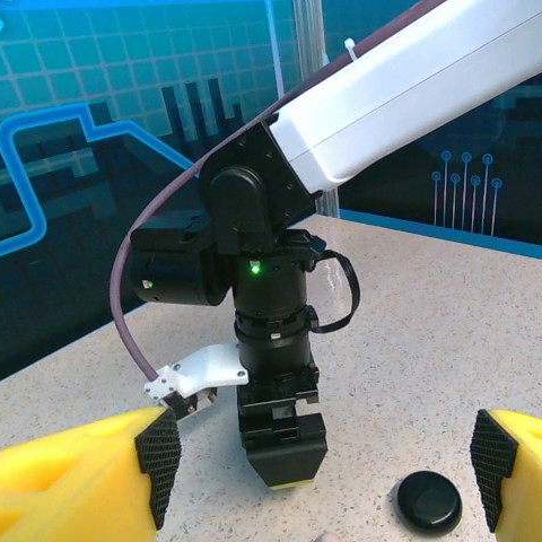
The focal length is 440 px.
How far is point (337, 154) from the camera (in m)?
0.253
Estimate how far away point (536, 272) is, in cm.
63.5
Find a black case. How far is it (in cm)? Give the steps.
Position in the image: (430, 503)
Edges: (398, 503), (461, 503)
Apparent size = 461 - 398 = 63 px
Real size: about 4.7 cm
Depth = focal length * real size / apparent size = 440 * 4.7 / 63 = 32.8 cm
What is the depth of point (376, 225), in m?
0.890
